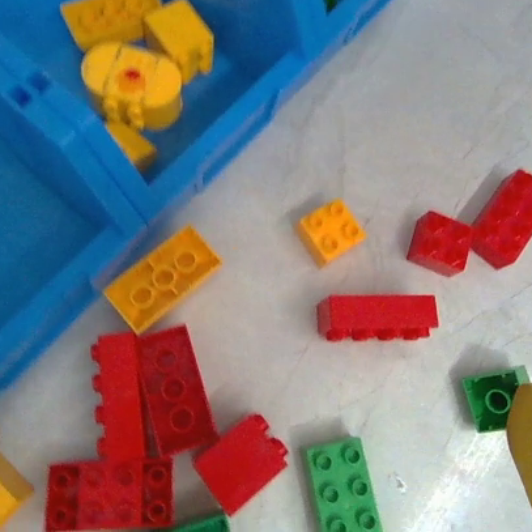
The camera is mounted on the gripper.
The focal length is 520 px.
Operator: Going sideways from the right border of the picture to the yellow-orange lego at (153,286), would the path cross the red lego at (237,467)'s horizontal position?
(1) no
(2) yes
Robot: 2
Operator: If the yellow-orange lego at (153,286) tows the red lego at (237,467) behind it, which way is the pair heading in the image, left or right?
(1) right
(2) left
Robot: 2
